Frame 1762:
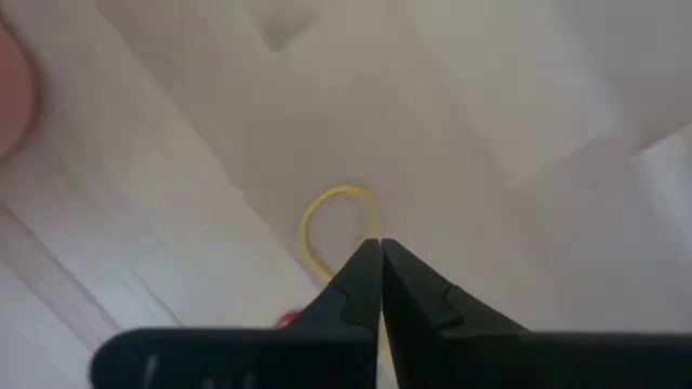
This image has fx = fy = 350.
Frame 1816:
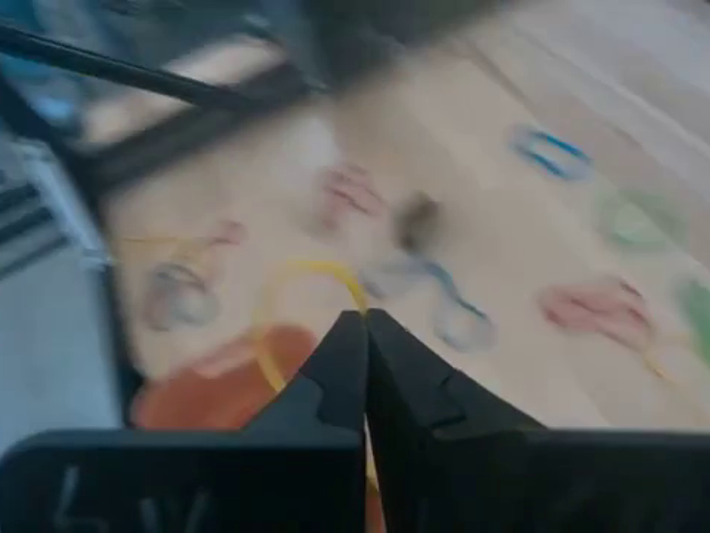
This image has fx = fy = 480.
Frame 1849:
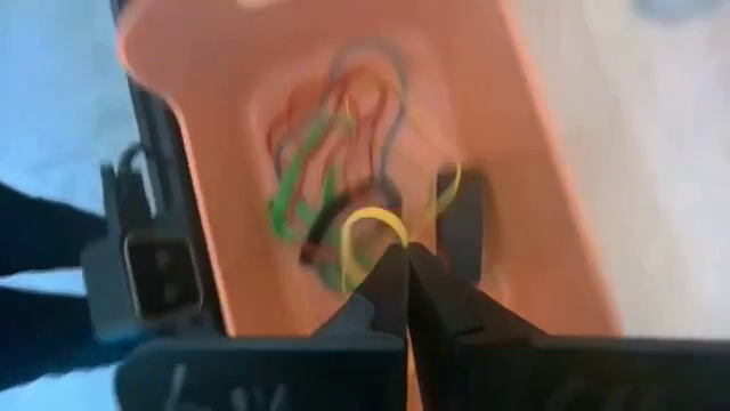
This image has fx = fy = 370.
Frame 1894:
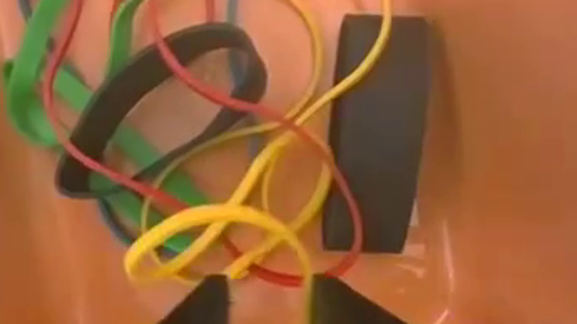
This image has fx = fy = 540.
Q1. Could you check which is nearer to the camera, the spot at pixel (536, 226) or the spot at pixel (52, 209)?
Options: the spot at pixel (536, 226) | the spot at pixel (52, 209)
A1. the spot at pixel (536, 226)

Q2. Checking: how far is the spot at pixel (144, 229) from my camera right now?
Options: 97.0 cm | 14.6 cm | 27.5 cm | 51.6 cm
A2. 14.6 cm

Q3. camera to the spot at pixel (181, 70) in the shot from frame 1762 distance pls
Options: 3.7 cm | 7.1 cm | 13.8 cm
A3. 13.8 cm

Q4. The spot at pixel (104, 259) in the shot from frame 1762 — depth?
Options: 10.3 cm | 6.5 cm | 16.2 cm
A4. 16.2 cm

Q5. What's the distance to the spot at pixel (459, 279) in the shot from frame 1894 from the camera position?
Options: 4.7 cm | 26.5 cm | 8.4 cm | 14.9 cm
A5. 14.9 cm

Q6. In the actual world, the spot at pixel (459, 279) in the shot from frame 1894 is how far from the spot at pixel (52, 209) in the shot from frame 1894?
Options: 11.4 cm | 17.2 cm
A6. 11.4 cm

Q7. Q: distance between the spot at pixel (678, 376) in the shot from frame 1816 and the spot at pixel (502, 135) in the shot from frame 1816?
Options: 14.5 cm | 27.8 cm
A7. 27.8 cm

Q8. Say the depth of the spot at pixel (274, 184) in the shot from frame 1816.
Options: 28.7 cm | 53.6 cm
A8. 53.6 cm

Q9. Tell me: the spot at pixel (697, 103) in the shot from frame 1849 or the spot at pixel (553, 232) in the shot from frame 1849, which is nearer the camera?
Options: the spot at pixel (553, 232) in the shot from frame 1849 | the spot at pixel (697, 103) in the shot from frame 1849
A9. the spot at pixel (553, 232) in the shot from frame 1849

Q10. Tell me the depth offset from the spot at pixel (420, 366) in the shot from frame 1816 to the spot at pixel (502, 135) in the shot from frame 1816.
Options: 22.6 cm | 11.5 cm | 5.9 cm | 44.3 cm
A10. 44.3 cm

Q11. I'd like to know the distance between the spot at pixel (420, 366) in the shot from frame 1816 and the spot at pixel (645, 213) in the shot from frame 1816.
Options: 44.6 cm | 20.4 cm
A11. 44.6 cm

